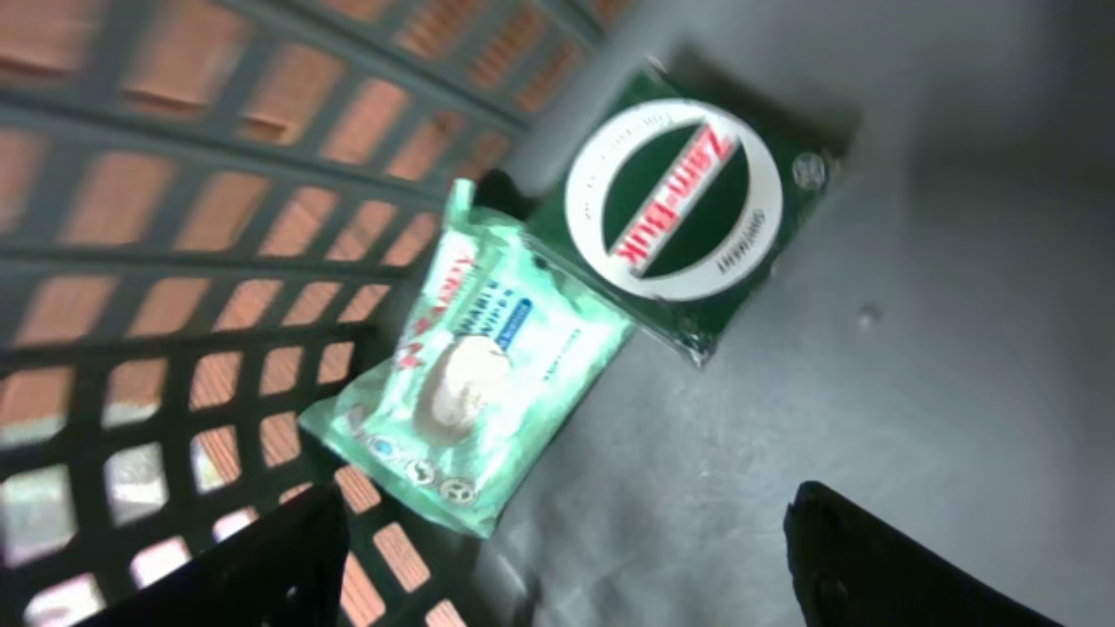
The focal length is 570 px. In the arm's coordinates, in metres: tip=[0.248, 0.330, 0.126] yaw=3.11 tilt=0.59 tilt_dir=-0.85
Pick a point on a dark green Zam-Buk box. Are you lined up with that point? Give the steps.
Dark green Zam-Buk box: at (668, 223)
Where the gripper would land: (688, 403)
Offset right in the image: about 0.001 m
Offset up in the image: about 0.057 m
Image right, in the arm's axes = (cos(yaw), sin(yaw)) = (cos(3.11), sin(3.11)) = (-1.000, 0.032)
Image up, in the arm's axes = (-sin(yaw), cos(yaw)) = (-0.032, -1.000)
Move = offset right * image right + offset up * image up = 0.001 * (-1.000, 0.032) + 0.057 * (-0.032, -1.000) = (-0.003, -0.057) m
New position = tip + move = (0.248, 0.330) + (-0.003, -0.057) = (0.245, 0.273) m
Length of the move = sqrt((-0.003)^2 + (-0.057)^2) = 0.057 m
Lined up (within 0.02 m)? 0.057 >= 0.02, so no
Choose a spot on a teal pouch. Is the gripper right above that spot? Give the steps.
Teal pouch: at (443, 420)
Where the gripper would land: (688, 403)
Offset right in the image: about -0.077 m
Offset up in the image: about -0.006 m
Image right, in the arm's axes = (cos(yaw), sin(yaw)) = (cos(3.11), sin(3.11)) = (-1.000, 0.032)
Image up, in the arm's axes = (-sin(yaw), cos(yaw)) = (-0.032, -1.000)
Move = offset right * image right + offset up * image up = -0.077 * (-1.000, 0.032) + (-0.006) * (-0.032, -1.000) = (0.077, 0.004) m
New position = tip + move = (0.248, 0.330) + (0.077, 0.004) = (0.325, 0.334) m
Length of the move = sqrt(0.077^2 + 0.004^2) = 0.077 m
Lined up (within 0.02 m)? 0.077 >= 0.02, so no
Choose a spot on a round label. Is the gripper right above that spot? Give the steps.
Round label: at (675, 183)
Where the gripper would land: (688, 403)
Offset right in the image: about 0.003 m
Offset up in the image: about 0.068 m
Image right, in the arm's axes = (cos(yaw), sin(yaw)) = (cos(3.11), sin(3.11)) = (-1.000, 0.032)
Image up, in the arm's axes = (-sin(yaw), cos(yaw)) = (-0.032, -1.000)
Move = offset right * image right + offset up * image up = 0.003 * (-1.000, 0.032) + 0.068 * (-0.032, -1.000) = (-0.005, -0.068) m
New position = tip + move = (0.248, 0.330) + (-0.005, -0.068) = (0.243, 0.262) m
Length of the move = sqrt((-0.005)^2 + (-0.068)^2) = 0.068 m
Lined up (within 0.02 m)? 0.068 >= 0.02, so no
